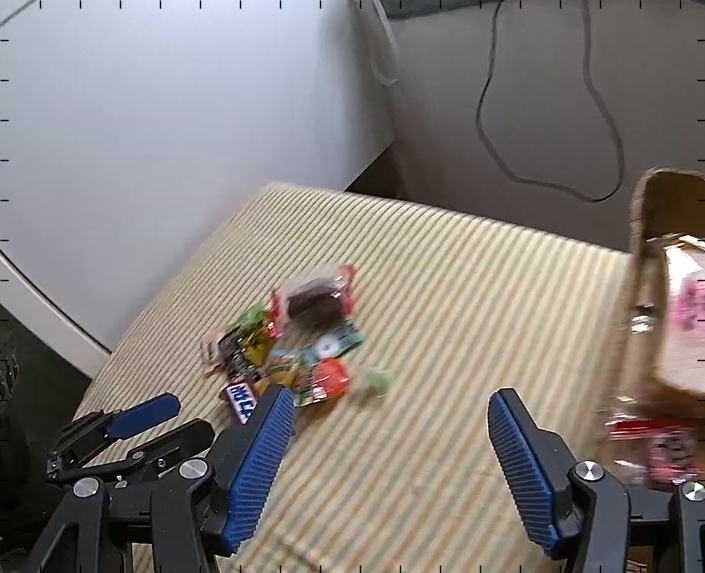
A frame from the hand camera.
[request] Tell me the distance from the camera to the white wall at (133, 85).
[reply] 35.6 cm
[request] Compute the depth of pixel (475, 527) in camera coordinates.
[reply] 17.8 cm
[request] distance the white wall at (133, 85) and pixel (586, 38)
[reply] 56.1 cm
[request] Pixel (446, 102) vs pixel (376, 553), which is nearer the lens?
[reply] pixel (376, 553)
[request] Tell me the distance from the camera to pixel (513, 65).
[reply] 45.5 cm
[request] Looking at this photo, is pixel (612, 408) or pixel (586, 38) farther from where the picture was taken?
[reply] pixel (586, 38)
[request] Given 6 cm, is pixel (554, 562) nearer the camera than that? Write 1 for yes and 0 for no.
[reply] 0
